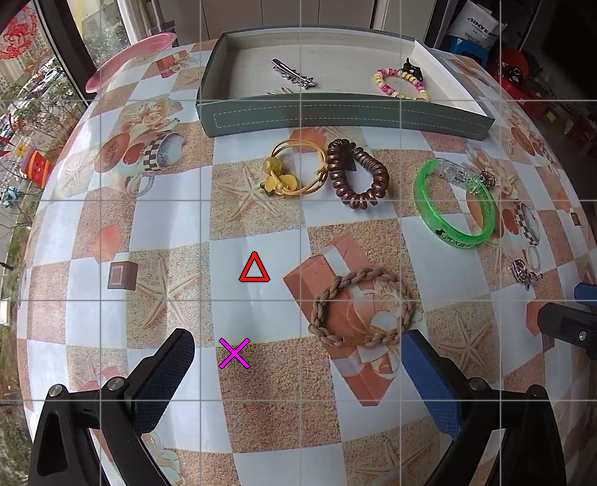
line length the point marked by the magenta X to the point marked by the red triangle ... 5.3 cm
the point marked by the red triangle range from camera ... 14.8 cm
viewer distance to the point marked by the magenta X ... 12.6 cm
